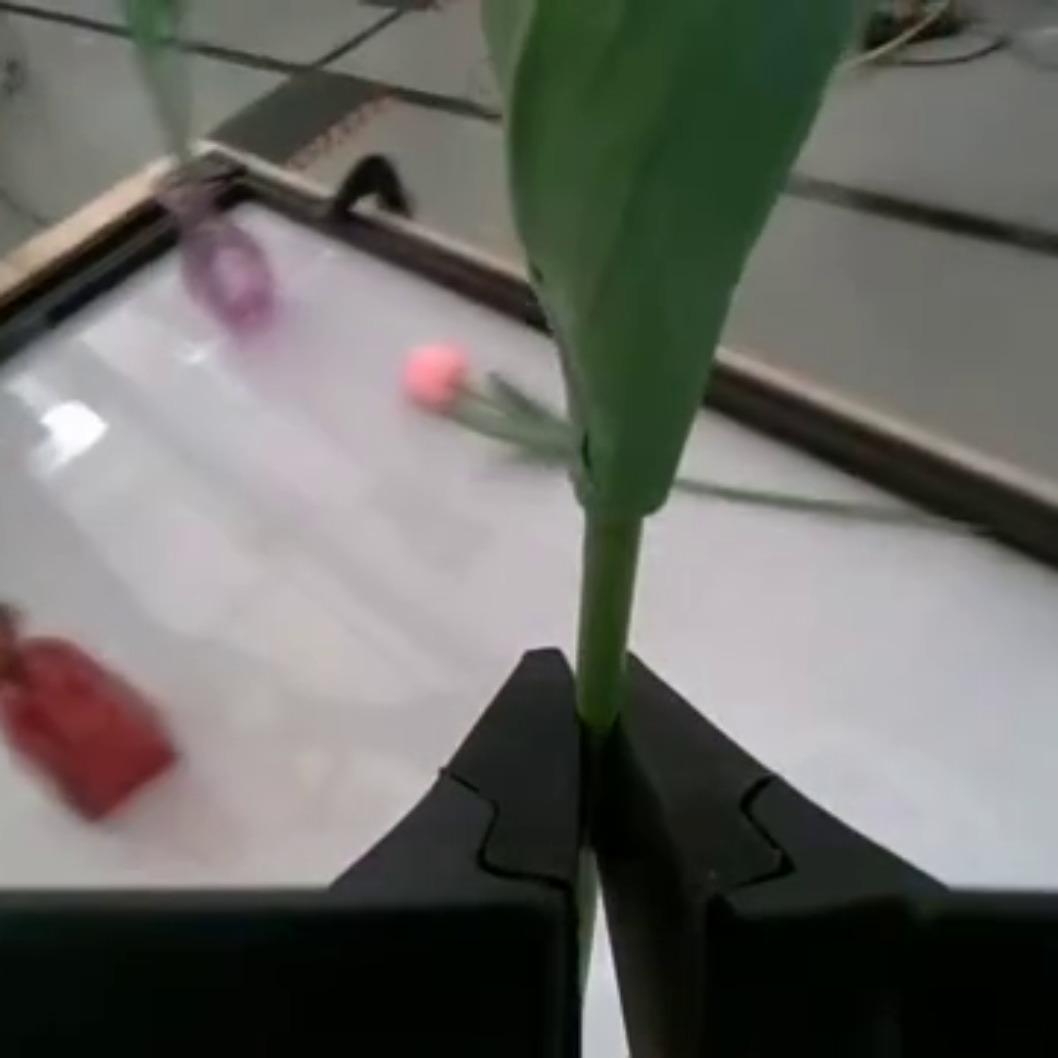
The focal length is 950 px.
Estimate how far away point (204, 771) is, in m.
0.459
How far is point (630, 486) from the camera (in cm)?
8.7
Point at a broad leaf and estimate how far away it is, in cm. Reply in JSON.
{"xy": [665, 89], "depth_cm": 6.7}
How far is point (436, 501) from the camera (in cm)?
54.0
